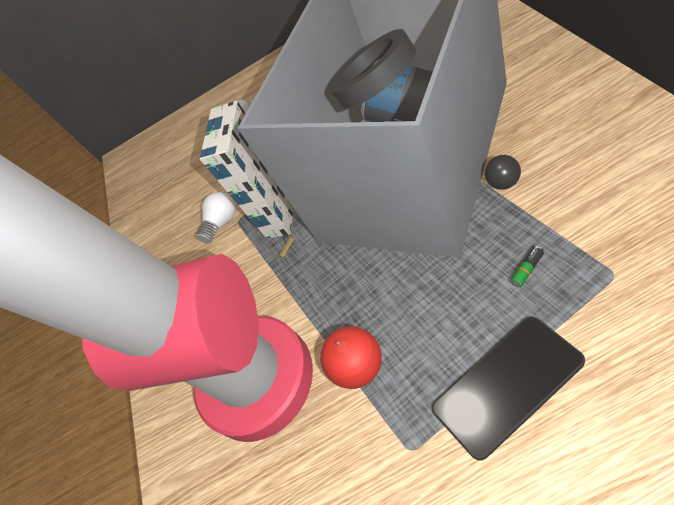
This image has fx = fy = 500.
1. Between the spot at (5,248) and the phone seen at (507,386), which is at greater depth?
the phone seen at (507,386)
2. What's the straight distance from the box seen at (244,172) over to the phone seen at (507,386)?
15.1in
3. Figure out whether the box seen at (244,172) or the spot at (489,418) is nearer the camera.
the spot at (489,418)
4. In this picture, how far from the camera is the spot at (102,272)?
13.7in
5. What depth would a depth sensor at the camera report for the battery seen at (526,266)?
21.5in
6. Which is closer: the spot at (283,324), the spot at (446,188)?
the spot at (446,188)
